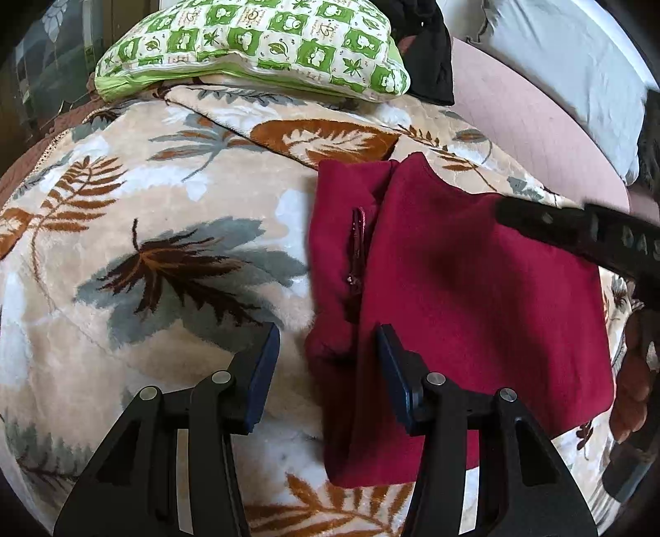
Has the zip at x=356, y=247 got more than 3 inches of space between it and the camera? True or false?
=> true
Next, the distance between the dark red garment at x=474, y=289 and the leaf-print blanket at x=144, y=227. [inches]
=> 9.6 inches
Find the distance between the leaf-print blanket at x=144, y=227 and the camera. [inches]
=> 6.3 inches
